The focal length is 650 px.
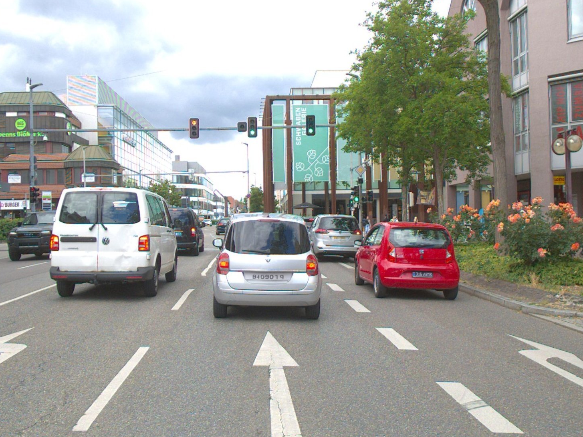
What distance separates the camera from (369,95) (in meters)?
24.2

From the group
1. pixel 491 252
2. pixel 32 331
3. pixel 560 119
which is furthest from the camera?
pixel 560 119

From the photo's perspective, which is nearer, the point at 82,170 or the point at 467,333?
the point at 467,333

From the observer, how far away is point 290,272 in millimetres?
9288

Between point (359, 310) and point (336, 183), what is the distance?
61506 millimetres

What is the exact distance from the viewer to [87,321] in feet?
30.3

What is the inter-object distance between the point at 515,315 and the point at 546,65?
21.7m

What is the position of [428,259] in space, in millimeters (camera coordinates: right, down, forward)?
(2602, 741, 12428)

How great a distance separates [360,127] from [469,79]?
14.0 ft

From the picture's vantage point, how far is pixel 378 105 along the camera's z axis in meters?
23.1

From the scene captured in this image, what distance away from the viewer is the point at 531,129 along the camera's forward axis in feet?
97.8

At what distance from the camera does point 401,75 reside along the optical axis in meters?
22.0

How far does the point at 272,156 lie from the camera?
6412 centimetres

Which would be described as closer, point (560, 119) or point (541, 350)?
point (541, 350)

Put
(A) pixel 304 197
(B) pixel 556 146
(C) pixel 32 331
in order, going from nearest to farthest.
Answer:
(C) pixel 32 331 < (B) pixel 556 146 < (A) pixel 304 197

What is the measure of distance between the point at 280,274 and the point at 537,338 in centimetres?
355

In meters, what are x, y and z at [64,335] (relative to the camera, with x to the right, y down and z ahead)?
(-2.92, 1.44, 8.25)

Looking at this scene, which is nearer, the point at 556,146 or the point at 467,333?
the point at 467,333

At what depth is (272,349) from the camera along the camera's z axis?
24.6 feet

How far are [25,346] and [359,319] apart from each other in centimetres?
474

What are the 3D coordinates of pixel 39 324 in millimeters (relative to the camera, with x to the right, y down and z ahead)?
(-3489, 1398, 8853)

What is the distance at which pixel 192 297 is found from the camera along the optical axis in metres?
12.0

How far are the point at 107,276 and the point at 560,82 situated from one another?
2429 cm
